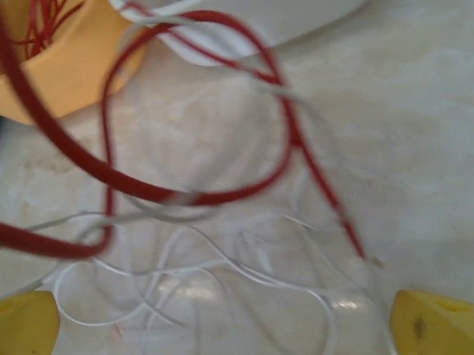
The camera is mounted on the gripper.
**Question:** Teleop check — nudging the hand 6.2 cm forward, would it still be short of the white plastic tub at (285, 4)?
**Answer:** yes

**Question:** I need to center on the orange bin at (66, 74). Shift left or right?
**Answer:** From what I can see, left.

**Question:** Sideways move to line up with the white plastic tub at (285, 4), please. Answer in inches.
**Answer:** Best guess: 1.2 in to the right.

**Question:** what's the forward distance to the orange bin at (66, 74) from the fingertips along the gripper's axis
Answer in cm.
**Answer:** Close to 15.7 cm.

